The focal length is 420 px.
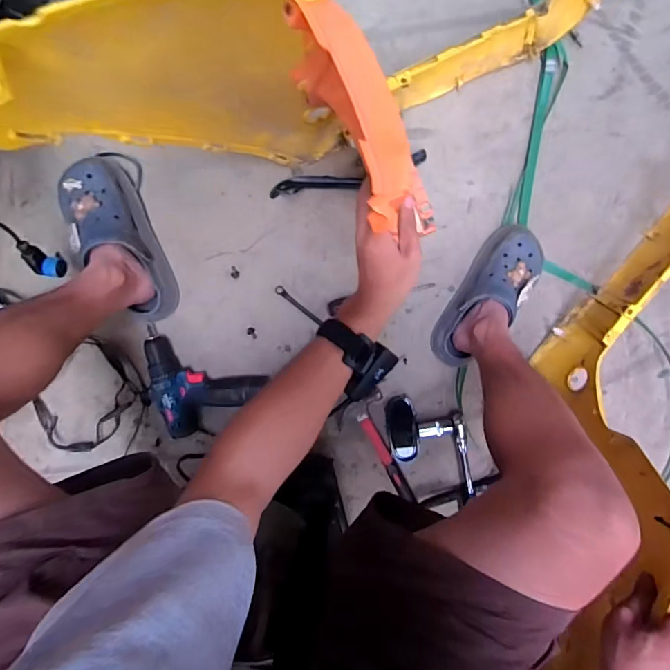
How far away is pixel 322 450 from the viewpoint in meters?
0.807

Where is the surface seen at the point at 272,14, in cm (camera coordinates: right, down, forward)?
(-6.0, -31.0, 38.8)

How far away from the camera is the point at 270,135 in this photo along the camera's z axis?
0.639 metres

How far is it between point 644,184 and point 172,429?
970mm

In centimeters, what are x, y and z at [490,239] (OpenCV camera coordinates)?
(27.8, -17.1, 72.1)

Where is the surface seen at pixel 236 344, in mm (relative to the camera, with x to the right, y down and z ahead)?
(-177, 15, 774)

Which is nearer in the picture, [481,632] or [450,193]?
[481,632]

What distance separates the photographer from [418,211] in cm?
63.1

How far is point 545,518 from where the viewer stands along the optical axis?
0.381 metres

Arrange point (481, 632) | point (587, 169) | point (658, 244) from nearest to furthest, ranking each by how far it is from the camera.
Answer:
point (481, 632)
point (658, 244)
point (587, 169)

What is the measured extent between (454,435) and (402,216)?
1.689ft

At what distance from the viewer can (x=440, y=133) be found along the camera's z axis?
0.718 metres

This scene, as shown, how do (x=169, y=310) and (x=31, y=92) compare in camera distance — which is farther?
(x=169, y=310)

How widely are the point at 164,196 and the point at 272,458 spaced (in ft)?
1.784

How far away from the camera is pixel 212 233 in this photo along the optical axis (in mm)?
745

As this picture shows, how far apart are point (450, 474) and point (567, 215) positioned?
1.785 feet

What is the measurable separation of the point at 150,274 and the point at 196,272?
7.5 cm

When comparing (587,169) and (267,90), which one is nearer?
(267,90)

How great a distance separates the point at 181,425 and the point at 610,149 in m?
0.930

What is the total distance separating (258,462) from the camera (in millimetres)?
381

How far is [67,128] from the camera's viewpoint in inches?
18.22

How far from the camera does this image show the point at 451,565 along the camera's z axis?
1.364 ft

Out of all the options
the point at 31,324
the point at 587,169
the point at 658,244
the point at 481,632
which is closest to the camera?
the point at 481,632
